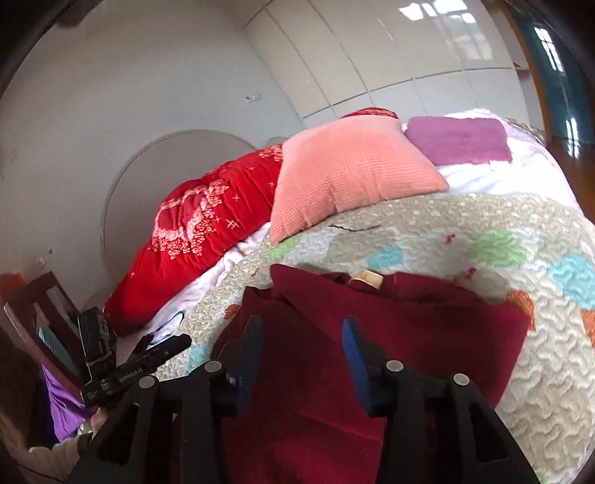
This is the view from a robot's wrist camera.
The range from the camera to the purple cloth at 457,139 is 44.6 centimeters.
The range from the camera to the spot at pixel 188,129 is 138.3 centimeters.
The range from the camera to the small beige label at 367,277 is 30.5 centimeters.
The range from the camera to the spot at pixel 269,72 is 174.7 centimeters.
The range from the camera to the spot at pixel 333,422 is 18.5 centimeters.
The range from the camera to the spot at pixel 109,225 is 112.3 centimeters.
